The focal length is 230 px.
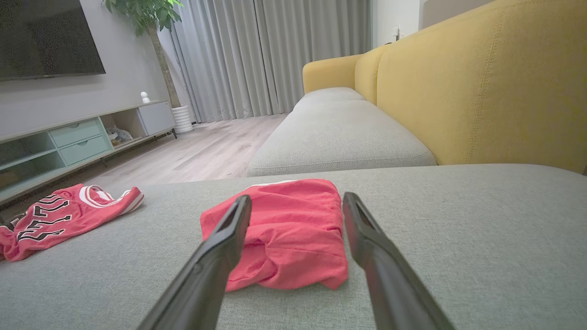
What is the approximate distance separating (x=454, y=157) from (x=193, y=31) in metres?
4.15

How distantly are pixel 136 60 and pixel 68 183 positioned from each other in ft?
5.95

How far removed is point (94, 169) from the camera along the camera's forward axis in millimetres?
2193

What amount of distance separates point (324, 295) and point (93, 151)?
8.341ft

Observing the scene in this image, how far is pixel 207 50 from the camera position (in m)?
3.53

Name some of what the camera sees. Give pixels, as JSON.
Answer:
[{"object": "white band", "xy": [274, 183]}]

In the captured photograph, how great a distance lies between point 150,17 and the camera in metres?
2.73

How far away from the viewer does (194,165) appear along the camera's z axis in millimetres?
1903

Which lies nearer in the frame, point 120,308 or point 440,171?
point 120,308

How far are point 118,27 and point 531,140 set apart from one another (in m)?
3.79

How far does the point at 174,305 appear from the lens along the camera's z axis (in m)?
0.06

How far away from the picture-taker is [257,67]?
11.611ft

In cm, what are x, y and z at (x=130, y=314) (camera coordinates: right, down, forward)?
(-16.7, 13.4, 22.5)

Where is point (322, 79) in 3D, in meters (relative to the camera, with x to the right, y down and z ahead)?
(0.342, -1.251, 2.694)

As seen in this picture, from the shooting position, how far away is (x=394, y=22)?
2024mm

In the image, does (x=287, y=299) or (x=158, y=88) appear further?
(x=158, y=88)

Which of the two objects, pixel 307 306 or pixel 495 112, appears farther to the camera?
pixel 495 112

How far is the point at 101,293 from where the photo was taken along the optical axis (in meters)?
0.25
